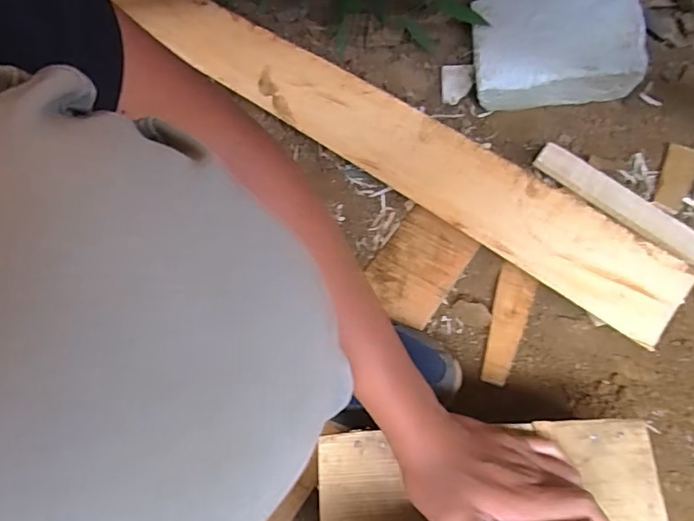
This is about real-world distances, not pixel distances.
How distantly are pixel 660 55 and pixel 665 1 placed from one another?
0.08 m

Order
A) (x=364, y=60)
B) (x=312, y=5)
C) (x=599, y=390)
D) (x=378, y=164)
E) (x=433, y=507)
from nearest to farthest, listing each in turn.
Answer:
(x=433, y=507), (x=599, y=390), (x=378, y=164), (x=364, y=60), (x=312, y=5)

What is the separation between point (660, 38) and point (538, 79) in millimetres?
200

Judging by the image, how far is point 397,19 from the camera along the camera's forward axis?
0.72 metres

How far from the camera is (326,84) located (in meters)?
0.65

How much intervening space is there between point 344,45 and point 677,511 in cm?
64.6

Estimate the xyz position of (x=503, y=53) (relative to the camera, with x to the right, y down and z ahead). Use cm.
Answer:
(19.7, -25.9, 65.6)

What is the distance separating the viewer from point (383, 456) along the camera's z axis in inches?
17.06

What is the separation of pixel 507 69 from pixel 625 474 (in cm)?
47.4

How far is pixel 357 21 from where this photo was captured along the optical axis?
0.73m

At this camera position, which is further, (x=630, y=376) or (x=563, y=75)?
(x=563, y=75)

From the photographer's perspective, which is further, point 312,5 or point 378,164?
point 312,5

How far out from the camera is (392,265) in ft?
2.03

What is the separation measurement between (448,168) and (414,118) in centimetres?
7.7

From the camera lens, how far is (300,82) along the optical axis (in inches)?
26.00

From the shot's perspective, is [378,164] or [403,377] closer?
[403,377]

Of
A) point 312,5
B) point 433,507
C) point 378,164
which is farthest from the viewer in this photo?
point 312,5

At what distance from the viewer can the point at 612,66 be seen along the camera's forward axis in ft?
2.03

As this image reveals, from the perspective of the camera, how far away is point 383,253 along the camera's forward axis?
0.63 m

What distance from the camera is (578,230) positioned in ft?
1.78

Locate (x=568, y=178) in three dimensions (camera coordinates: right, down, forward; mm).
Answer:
(261, -96, 615)

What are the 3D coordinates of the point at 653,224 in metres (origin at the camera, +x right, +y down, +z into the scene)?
(0.349, -0.041, 0.595)

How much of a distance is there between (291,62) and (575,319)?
0.46 meters
